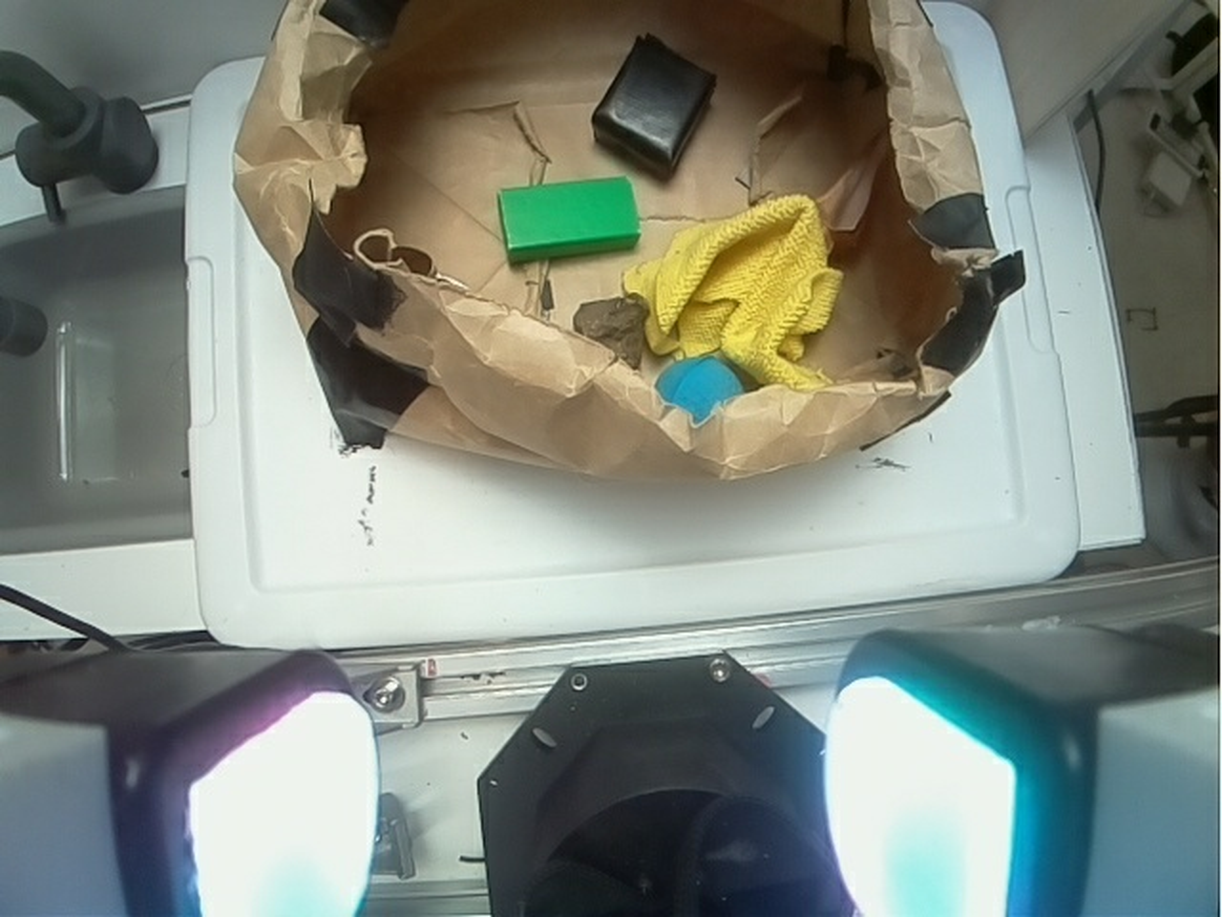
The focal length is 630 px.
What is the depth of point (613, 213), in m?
0.28
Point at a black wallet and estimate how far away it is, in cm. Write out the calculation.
Location: (646, 115)
Opposite edges: (627, 153), (681, 56)
Span in pixels = √((681 - 627)² + (153 - 56)²) = 111 px
Actual span ≈ 5.1 cm
Depth = focal length × actual span / span in pixels = 630 × 5.1 / 111 = 28.9 cm
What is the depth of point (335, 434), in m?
0.29
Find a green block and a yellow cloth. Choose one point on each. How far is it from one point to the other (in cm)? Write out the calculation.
Green block: at (569, 218), depth ≈ 27.9 cm
Yellow cloth: at (745, 285), depth ≈ 26.9 cm
Offset in the image plane ≈ 8.2 cm
Depth offset = 27.9 - 26.9 = 1.0 cm
Distance = √(offset in the image plane² + depth offset²) = √(8.2² + 1.0²) = 8.3 cm
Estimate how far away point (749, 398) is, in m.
0.18
